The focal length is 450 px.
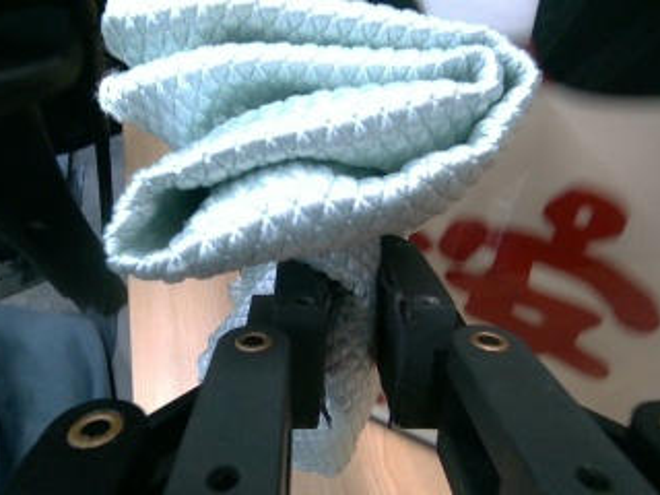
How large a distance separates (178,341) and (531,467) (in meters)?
0.215

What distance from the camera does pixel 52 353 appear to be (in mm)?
250

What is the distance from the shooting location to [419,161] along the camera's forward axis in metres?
0.072

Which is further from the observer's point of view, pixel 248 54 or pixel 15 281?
pixel 15 281

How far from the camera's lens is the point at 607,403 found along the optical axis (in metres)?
0.115

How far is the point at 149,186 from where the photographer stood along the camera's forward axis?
0.240 feet

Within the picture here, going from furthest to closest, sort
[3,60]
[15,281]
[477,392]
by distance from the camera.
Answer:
1. [15,281]
2. [3,60]
3. [477,392]

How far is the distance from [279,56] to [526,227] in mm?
61

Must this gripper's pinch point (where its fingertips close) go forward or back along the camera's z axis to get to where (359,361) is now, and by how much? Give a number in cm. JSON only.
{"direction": "back", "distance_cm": 2.1}

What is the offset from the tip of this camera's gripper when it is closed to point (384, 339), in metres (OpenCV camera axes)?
(0.008, 0.009, -0.025)

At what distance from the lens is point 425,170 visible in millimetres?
71

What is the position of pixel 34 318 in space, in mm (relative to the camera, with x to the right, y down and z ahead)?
(-186, 45, 269)

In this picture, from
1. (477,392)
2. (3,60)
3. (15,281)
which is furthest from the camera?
(15,281)

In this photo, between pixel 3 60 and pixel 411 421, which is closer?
pixel 411 421

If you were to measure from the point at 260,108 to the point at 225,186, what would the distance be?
15 millimetres

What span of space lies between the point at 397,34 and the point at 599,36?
0.099ft

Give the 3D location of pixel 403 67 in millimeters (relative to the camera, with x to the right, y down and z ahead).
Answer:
(12, -29, 74)

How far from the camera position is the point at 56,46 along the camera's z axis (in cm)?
24.2

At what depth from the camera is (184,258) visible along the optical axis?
70 millimetres

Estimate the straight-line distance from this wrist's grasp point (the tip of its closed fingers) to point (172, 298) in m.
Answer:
0.168

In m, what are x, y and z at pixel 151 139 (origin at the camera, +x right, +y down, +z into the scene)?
(-0.136, -0.082, 0.333)

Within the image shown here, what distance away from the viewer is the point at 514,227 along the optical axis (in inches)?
3.82

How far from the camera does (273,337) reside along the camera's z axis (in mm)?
71

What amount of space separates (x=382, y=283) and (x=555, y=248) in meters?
0.038

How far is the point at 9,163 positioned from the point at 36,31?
0.106 meters

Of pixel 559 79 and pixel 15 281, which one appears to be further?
pixel 15 281

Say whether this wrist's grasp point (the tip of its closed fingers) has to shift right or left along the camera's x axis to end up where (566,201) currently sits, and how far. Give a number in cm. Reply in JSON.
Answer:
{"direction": "right", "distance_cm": 4.2}
